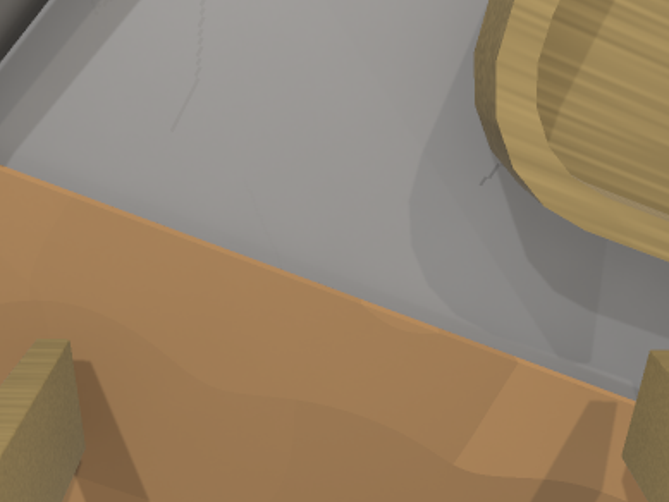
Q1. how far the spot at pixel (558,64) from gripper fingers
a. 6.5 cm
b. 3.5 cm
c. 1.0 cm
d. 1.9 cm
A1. a

